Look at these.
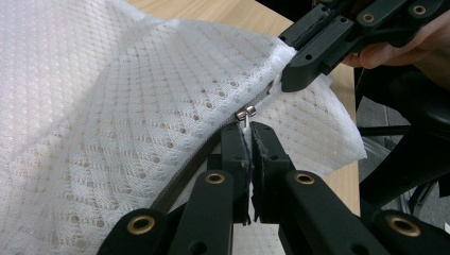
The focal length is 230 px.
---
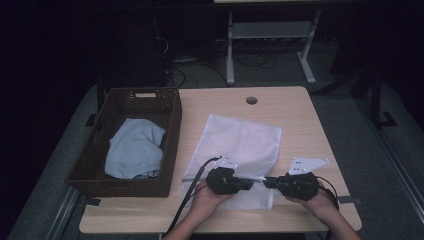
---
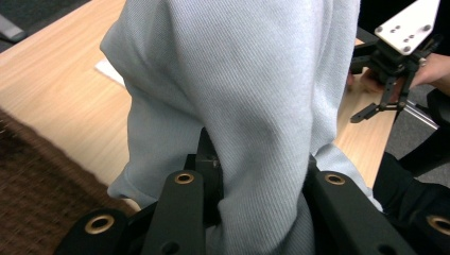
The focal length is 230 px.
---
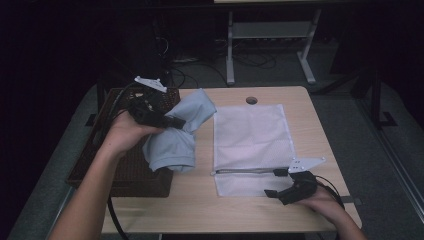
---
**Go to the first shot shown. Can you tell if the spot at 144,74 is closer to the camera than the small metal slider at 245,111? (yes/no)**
no

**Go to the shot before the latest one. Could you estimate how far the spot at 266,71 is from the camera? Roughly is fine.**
7 cm

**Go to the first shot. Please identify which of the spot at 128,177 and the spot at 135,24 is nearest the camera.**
the spot at 128,177

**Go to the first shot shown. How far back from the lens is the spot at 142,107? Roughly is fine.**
13 cm

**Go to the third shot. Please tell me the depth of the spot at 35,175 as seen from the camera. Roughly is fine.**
29 cm

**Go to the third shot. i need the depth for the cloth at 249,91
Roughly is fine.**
7 cm

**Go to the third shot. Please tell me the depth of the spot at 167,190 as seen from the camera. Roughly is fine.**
7 cm

